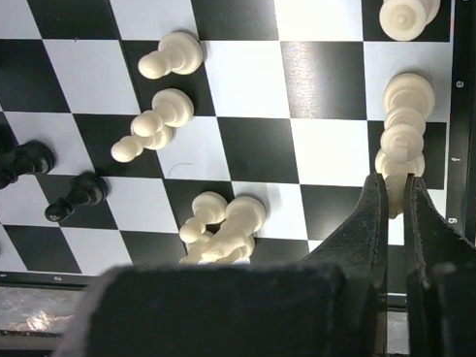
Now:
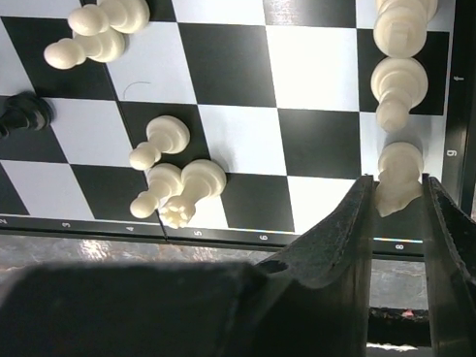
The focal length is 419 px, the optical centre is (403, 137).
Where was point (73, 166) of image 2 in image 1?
[122, 232]
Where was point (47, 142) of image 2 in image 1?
[101, 212]
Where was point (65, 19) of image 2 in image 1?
[126, 120]
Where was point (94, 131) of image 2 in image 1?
[142, 203]
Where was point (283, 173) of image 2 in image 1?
[304, 237]
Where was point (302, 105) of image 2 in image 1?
[321, 182]
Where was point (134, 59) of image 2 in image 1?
[179, 145]
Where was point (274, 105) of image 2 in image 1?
[297, 181]
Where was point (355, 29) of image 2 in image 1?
[366, 121]
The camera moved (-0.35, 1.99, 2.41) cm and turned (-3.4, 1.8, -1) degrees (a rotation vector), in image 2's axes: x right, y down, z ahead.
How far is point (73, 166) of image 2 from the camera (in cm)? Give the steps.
Same point in image 1: (122, 232)
Lens distortion: too large to triangulate
Depth ~ 17.9 cm
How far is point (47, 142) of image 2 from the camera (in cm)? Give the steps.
Same point in image 1: (101, 212)
Lens distortion: too large to triangulate
Depth ~ 17.4 cm
